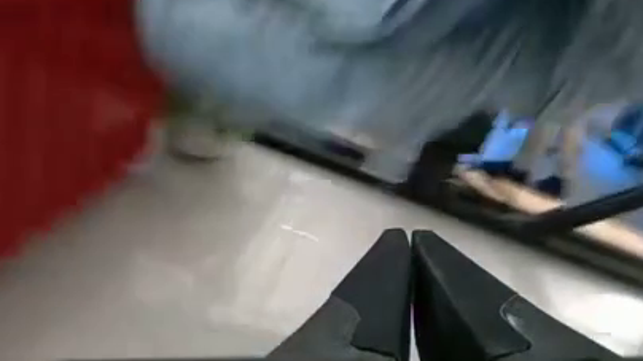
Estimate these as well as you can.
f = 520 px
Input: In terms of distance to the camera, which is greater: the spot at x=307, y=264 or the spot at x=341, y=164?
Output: The spot at x=341, y=164
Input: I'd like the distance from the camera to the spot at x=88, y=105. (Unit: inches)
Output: Around 15.1 in
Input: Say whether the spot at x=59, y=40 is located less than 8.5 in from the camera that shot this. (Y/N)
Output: N
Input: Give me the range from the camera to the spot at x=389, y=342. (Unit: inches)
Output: Around 2.4 in
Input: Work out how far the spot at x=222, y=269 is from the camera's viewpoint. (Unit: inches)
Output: Around 17.6 in
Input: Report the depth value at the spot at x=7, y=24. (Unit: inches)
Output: Around 10.7 in
